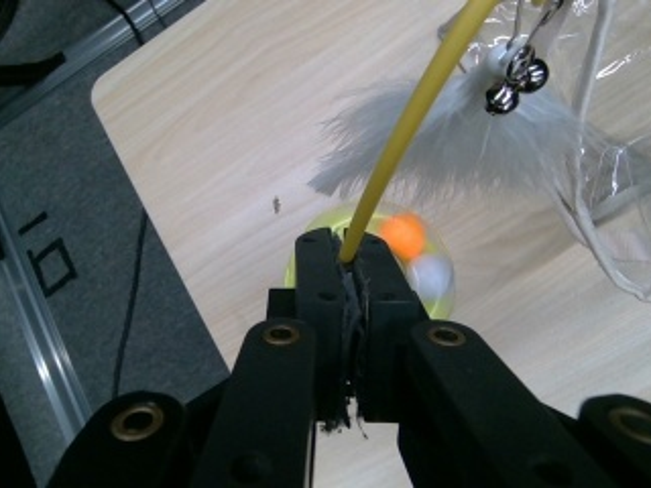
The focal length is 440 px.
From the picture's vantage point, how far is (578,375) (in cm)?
35.2

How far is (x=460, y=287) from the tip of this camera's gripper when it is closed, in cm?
28.1

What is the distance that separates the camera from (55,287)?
3.701ft

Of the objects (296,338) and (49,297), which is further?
(49,297)

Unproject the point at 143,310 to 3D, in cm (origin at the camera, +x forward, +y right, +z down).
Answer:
(108.2, -45.8, 16.6)

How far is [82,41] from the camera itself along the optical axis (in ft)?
3.95

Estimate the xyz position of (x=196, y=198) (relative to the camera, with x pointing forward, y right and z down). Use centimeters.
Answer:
(41.4, -12.3, -4.4)

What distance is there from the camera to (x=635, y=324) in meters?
0.35

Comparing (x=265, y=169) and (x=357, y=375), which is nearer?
(x=357, y=375)

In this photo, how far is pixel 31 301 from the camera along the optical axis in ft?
3.72

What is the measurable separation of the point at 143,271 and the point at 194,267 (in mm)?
767

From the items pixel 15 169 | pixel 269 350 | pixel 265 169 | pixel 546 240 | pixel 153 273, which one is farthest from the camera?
pixel 15 169

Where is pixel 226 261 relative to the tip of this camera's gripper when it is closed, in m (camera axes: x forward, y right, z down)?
(0.288, -0.094, 0.008)

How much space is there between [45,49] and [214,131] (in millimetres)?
1159

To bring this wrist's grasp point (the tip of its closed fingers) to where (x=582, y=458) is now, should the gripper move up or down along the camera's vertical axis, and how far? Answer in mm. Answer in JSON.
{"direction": "down", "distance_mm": 16}

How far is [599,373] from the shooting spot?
1.150 feet

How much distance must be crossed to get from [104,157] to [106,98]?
79.9cm

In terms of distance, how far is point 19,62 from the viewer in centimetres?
123.1

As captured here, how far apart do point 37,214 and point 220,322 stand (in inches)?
41.12

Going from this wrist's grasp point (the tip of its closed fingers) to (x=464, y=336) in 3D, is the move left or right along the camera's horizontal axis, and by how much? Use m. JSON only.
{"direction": "right", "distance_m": 0.021}

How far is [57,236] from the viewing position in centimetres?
114.3

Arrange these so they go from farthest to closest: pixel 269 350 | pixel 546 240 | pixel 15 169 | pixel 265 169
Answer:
pixel 15 169, pixel 265 169, pixel 546 240, pixel 269 350

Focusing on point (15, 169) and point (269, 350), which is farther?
point (15, 169)

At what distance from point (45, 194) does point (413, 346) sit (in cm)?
135.2

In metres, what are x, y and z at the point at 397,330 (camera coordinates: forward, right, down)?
(0.086, 0.014, 0.017)

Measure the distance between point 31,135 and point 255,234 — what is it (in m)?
1.14

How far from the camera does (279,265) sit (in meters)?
0.40
